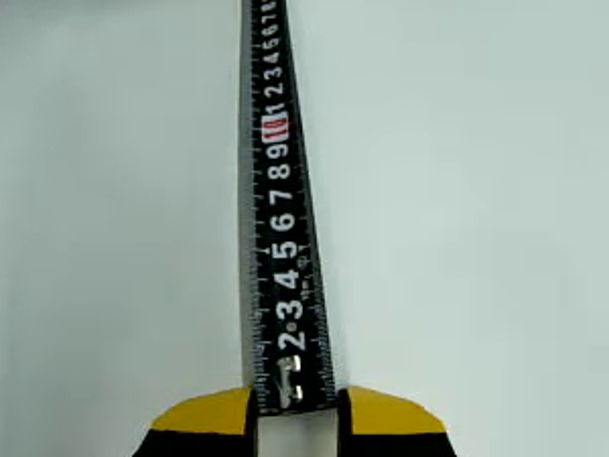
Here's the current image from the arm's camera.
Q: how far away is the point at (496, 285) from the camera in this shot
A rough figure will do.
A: 15 centimeters
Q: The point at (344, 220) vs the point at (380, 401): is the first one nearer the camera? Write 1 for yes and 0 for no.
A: 0
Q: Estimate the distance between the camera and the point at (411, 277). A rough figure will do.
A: 15 centimeters
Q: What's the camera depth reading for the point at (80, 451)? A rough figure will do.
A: 12 centimeters
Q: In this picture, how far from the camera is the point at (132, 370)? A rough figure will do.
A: 14 centimeters
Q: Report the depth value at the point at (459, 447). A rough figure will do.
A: 13 centimeters
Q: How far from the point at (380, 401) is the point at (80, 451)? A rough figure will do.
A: 11 centimeters
